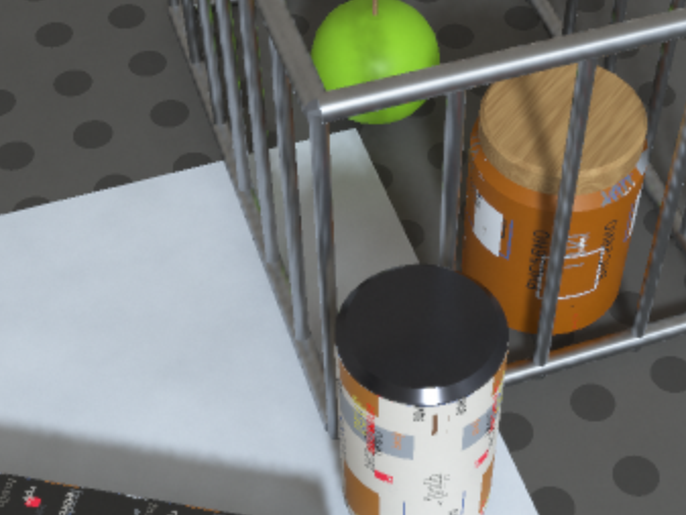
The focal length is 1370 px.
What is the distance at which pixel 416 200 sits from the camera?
71.6cm

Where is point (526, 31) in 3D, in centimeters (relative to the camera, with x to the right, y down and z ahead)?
(10.7, -13.1, 79.8)

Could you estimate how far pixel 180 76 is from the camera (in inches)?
30.66

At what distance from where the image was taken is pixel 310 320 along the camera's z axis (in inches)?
26.27

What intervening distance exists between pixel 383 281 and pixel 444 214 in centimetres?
3.5

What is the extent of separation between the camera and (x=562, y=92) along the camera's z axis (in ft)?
1.970

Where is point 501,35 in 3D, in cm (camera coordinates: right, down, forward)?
(9.2, -12.8, 79.6)

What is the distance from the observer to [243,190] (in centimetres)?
70.5

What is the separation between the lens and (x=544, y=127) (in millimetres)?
587

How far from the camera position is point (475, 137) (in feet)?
1.998

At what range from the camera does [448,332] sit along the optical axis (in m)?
0.509

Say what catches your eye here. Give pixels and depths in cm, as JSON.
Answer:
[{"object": "can", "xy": [418, 404], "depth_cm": 49.4}, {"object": "jar", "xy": [528, 194], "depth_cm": 58.5}]
